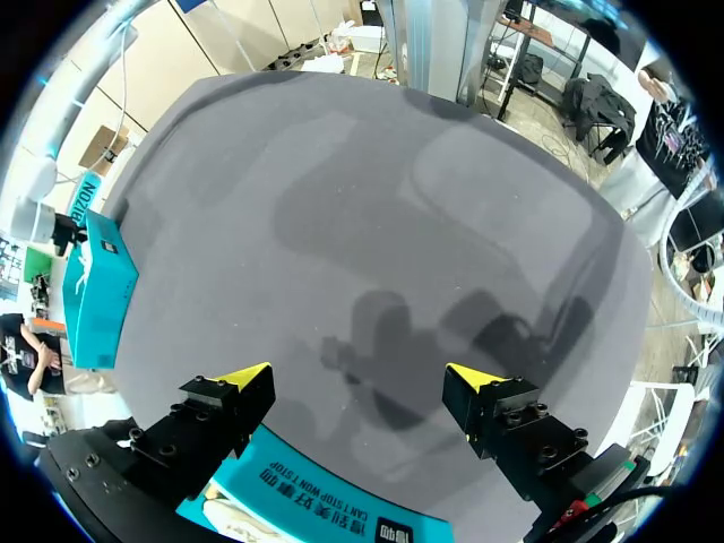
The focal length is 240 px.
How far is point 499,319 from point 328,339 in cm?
21.9

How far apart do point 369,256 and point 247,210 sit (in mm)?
217

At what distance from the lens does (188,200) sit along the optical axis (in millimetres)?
385

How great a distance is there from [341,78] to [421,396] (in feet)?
2.04

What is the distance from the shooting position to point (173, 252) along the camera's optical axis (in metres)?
0.36

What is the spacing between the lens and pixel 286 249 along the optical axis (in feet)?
1.06

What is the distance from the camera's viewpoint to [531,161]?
0.30 meters

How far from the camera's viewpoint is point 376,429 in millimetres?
256

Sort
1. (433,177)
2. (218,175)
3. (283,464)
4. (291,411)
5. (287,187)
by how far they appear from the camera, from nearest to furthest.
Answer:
(283,464) < (291,411) < (433,177) < (287,187) < (218,175)

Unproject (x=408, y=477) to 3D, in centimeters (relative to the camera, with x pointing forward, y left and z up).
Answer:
(23.2, -6.6, -27.1)

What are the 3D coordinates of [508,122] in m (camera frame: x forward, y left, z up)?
(1.181, -1.044, 1.083)

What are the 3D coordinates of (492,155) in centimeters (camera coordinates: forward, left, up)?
(31.3, -21.8, 19.9)

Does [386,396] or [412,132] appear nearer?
[386,396]

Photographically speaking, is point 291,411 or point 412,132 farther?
point 412,132

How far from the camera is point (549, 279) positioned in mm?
262

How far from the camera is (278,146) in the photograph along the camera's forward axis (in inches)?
14.68

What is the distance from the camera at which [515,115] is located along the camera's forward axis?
1193 mm

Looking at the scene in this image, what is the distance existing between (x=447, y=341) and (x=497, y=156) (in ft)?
1.00

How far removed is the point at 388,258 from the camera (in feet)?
0.98

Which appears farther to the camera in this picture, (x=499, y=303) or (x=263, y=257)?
(x=263, y=257)

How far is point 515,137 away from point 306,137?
1.263ft

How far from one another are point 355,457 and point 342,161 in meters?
0.43

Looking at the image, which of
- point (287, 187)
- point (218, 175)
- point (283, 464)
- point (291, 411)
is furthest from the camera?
point (218, 175)
